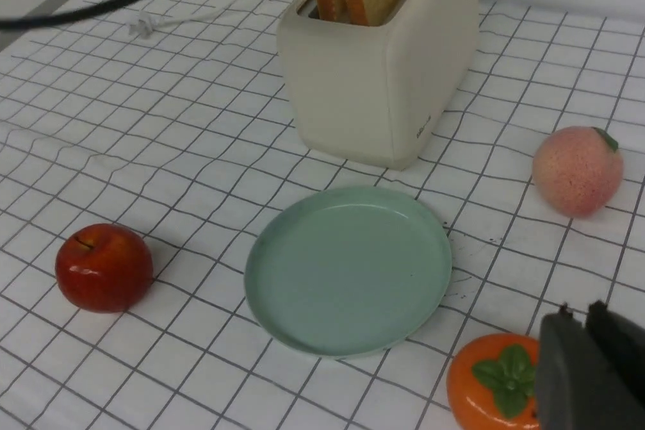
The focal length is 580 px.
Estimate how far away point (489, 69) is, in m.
0.696
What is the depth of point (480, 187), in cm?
57.3
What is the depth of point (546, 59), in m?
0.688
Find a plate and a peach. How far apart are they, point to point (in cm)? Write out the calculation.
Plate: pixel (348, 270), depth ≈ 53.0 cm
Peach: pixel (579, 161), depth ≈ 47.7 cm
Gap across the image ≈ 21.1 cm
Depth gap = 53.0 - 47.7 = 5.3 cm
Straight-line distance = √(gap across the image² + depth gap²) = √(21.1² + 5.3²) = 21.8 cm
